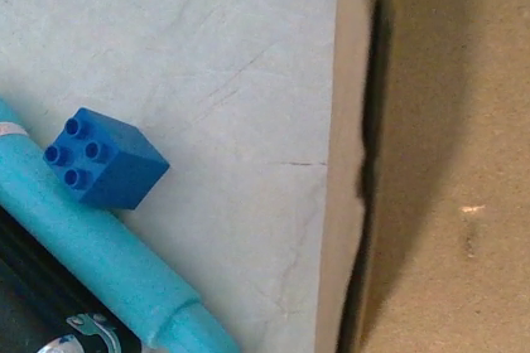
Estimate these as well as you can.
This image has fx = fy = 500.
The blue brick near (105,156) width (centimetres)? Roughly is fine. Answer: 5 cm
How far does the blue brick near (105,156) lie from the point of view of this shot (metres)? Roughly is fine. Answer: 0.22 m
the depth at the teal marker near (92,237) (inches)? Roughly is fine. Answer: 9 in
